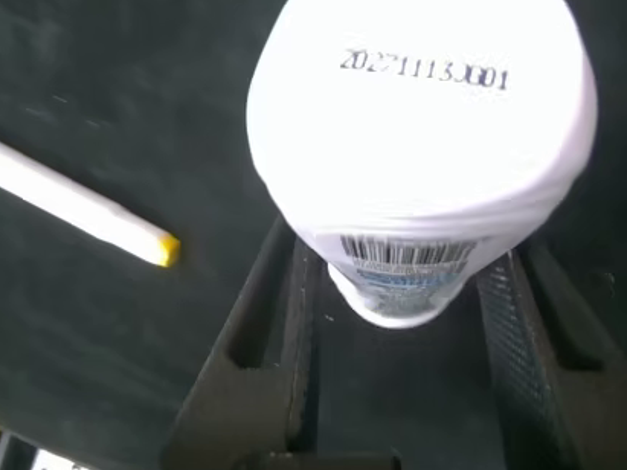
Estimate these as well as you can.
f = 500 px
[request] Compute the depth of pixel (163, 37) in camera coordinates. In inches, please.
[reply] It's roughly 7.2 inches from the lens.
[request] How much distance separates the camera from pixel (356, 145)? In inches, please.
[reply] That's 2.7 inches.
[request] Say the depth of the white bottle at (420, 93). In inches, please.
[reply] Around 2.6 inches.
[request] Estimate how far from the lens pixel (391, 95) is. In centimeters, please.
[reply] Somewhere near 6.7 centimeters.
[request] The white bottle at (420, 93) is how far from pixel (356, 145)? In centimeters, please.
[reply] Close to 1.1 centimeters.
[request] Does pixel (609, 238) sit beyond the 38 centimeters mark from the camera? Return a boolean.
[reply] False
